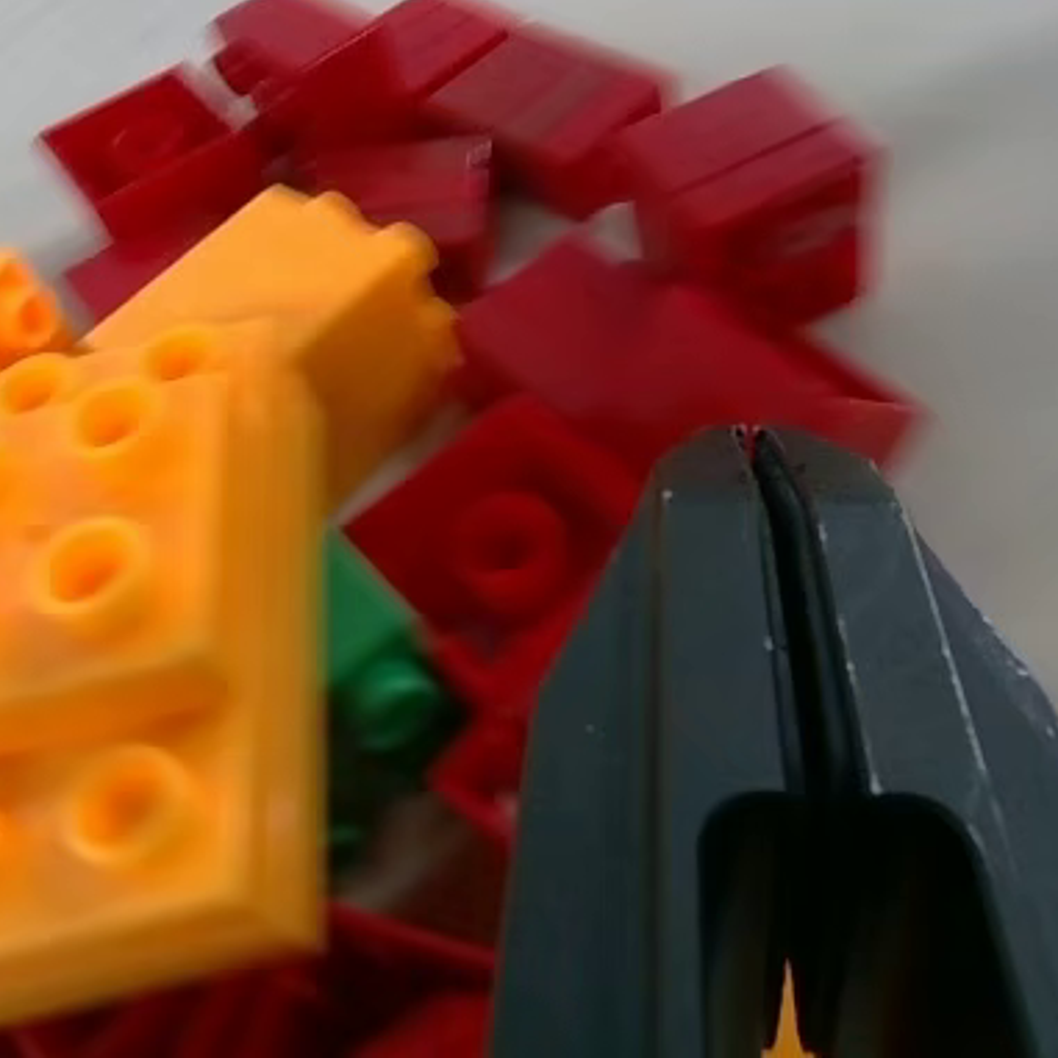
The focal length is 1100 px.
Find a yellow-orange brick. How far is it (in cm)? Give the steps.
Location: (298, 259)
Edges: (193, 248), (431, 403)
Span in the image = sqrt((431 - 193)**2 + (403 - 248)**2) = 284 px
Real span ~ 4.1 cm
Distance from the camera = focal length * real span / span in the image = 1100 * 4.1 / 284 = 15.9 cm
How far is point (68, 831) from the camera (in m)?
0.093
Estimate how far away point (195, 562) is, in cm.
10.0
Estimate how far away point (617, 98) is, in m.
0.190
